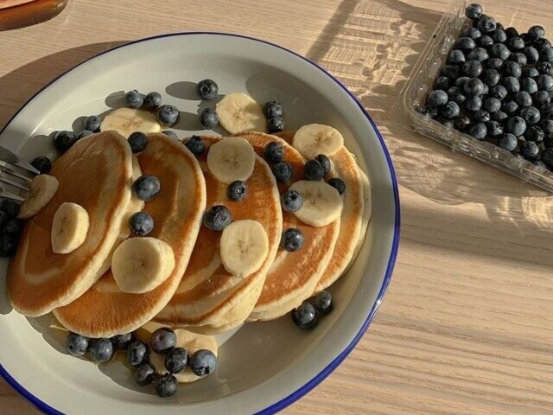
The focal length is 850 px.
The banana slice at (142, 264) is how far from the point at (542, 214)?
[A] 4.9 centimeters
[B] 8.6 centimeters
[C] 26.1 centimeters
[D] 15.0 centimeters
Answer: C
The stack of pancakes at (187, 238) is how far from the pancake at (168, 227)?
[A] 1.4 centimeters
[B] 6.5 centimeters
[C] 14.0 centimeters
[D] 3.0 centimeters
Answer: A
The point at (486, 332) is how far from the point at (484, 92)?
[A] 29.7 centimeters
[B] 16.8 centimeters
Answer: B
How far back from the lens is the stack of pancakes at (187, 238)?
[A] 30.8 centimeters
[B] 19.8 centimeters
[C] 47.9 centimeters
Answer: C
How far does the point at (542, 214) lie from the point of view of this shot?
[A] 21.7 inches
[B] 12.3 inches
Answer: A
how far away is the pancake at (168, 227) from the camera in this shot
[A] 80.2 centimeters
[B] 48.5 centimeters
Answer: B
